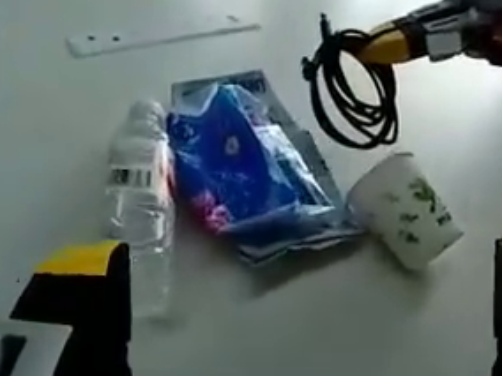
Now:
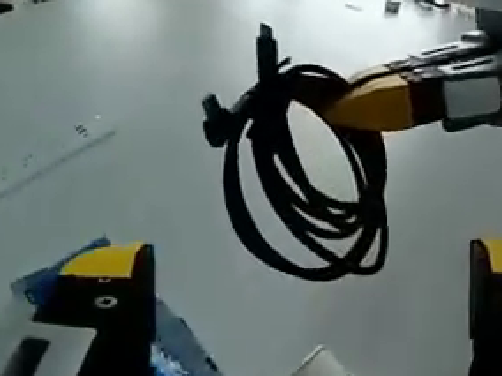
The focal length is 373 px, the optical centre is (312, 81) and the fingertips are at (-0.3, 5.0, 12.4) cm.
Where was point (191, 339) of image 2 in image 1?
[312, 144]
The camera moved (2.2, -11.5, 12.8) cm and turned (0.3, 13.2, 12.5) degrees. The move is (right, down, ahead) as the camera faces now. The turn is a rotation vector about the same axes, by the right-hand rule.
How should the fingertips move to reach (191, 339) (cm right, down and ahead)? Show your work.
Match in image 1: (312, 144)
Lens distortion: too large to triangulate
Depth ≈ 20.9 cm
Right of the camera ≈ -8.6 cm
Down from the camera ≈ 18.4 cm
From the fingertips = (right, down, depth) - fingertips = (-8.6, 18.4, 20.9) - (-0.3, 5.0, 12.4) = (-8.3, 13.4, 8.5) cm
Between the fingers? no
